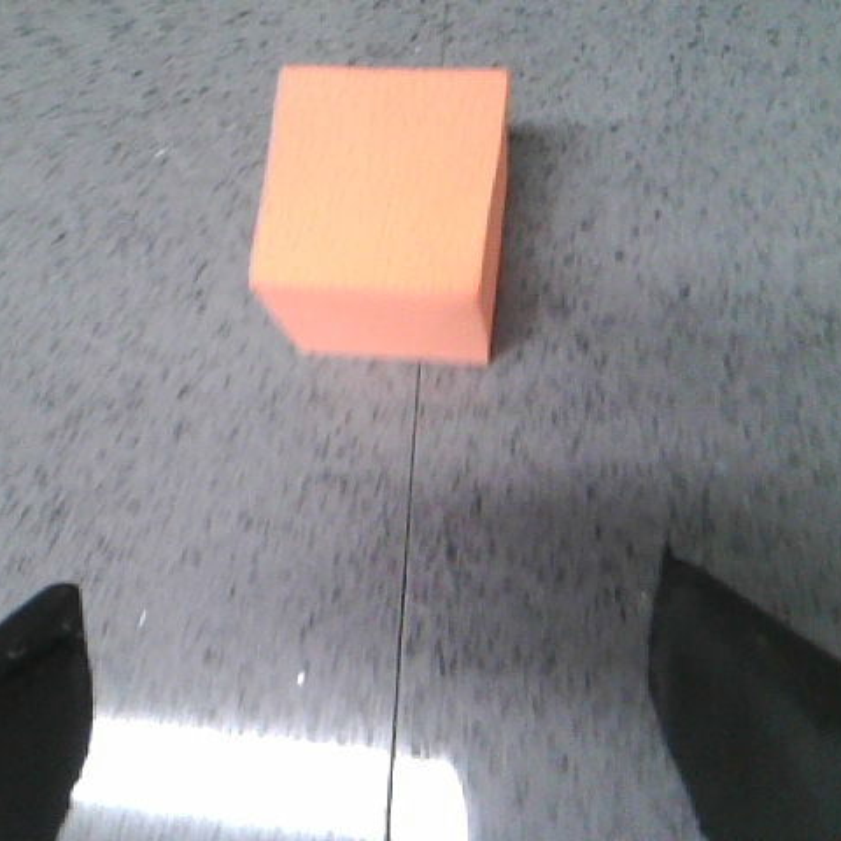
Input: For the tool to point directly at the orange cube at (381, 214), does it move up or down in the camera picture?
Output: Should be up.
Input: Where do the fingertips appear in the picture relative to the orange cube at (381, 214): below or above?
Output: In the picture, the fingertips are below the orange cube at (381, 214).
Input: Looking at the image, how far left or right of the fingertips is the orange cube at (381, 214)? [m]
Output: About 0.003 m to the right, I think.
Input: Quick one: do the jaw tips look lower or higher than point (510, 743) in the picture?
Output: In the picture, the jaw tips appear higher than point (510, 743).
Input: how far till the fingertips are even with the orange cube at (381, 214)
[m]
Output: 0.123 m from the fingertips.
